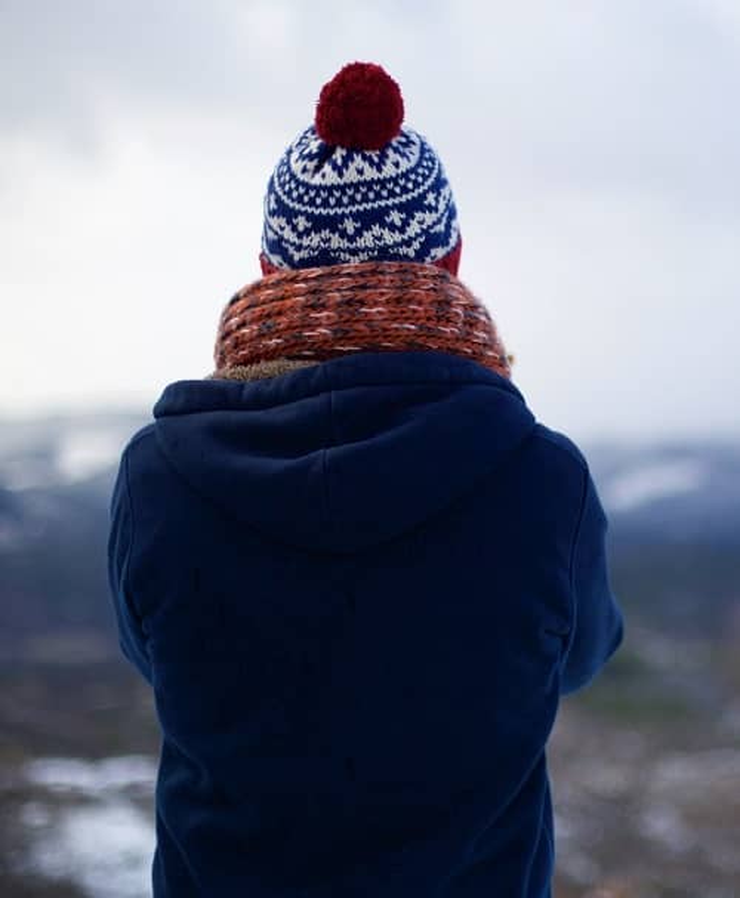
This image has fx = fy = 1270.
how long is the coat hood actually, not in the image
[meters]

around 0.34 meters

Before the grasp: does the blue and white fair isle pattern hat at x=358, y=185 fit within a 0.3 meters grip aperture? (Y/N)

Y

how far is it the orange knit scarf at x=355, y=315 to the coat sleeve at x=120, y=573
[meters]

around 0.36 meters

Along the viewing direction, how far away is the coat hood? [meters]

around 1.19 meters

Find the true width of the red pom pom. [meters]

around 0.09 meters

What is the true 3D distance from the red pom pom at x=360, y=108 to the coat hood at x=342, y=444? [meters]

around 0.36 meters

